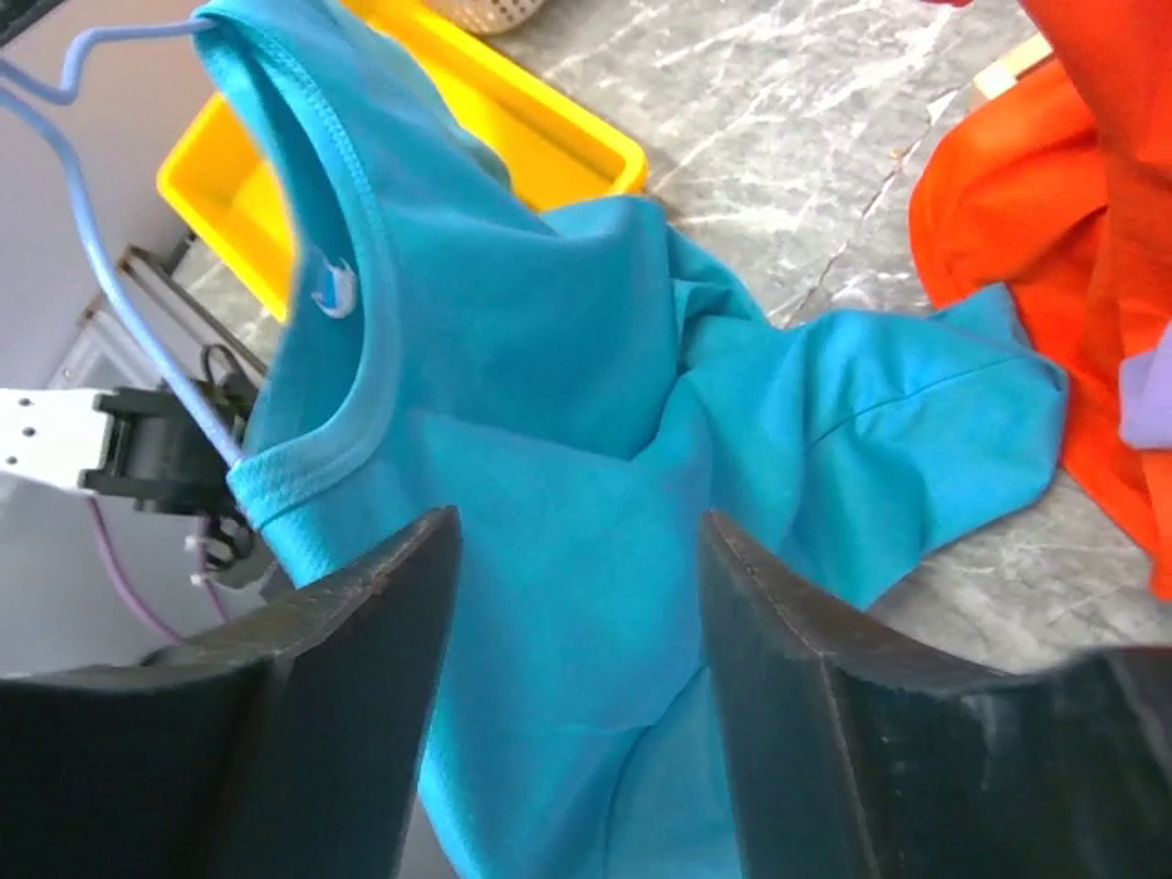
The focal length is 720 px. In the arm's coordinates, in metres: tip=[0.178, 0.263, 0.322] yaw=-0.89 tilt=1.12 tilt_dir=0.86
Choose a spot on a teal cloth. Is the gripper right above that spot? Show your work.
Teal cloth: at (799, 425)
Spot straight below the gripper: (784, 569)
Offset right in the picture: about 0.020 m
Offset up in the picture: about 0.070 m
Picture right, in the arm's axes = (cos(yaw), sin(yaw)) = (cos(-0.89), sin(-0.89)) = (0.629, -0.777)
Picture up, in the arm's axes = (-sin(yaw), cos(yaw)) = (0.777, 0.629)
Move = offset right * picture right + offset up * picture up = 0.020 * (0.629, -0.777) + 0.070 * (0.777, 0.629) = (0.067, 0.028) m
New position = tip + move = (0.178, 0.263) + (0.067, 0.028) = (0.245, 0.291) m
Length of the move = sqrt(0.067^2 + 0.028^2) = 0.073 m
Lined up (within 0.02 m)? 0.073 >= 0.02, so no
